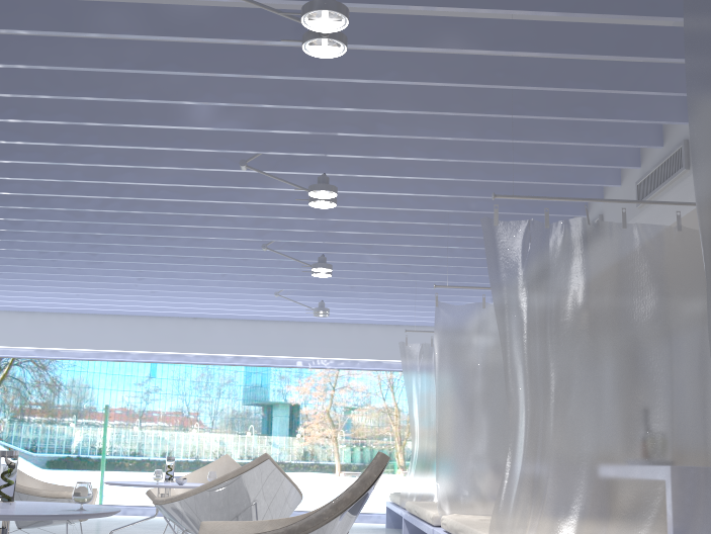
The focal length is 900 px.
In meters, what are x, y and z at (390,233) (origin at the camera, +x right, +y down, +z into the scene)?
(0.27, -0.26, 6.91)

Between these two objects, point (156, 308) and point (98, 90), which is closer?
point (98, 90)

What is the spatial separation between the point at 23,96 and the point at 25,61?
1.29 ft

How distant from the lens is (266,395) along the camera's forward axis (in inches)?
508

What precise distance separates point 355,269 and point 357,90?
3856 mm

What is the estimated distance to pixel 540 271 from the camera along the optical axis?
4.17m

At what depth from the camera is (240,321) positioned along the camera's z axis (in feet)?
37.2

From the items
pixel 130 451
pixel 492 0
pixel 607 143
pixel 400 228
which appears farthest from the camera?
pixel 130 451

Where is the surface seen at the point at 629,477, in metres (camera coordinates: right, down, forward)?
(1.22, 0.94, 4.01)

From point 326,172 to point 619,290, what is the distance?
6.77 feet

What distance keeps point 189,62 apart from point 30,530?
5.88 metres

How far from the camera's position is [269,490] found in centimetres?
533

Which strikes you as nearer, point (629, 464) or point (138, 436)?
point (629, 464)

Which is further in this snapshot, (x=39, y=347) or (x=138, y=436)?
(x=138, y=436)

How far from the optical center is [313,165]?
5.53 metres

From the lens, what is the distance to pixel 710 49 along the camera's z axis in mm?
1993

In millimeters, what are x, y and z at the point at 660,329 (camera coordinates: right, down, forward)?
(1388, 283, 4090)

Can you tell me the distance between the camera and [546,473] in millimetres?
3980

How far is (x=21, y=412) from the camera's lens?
12709 millimetres

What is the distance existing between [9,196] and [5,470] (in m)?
3.98

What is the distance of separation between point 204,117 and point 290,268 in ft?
11.6

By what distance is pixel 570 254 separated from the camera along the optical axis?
4179mm

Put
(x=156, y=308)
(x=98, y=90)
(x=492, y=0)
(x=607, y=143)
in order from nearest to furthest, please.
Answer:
1. (x=492, y=0)
2. (x=98, y=90)
3. (x=607, y=143)
4. (x=156, y=308)
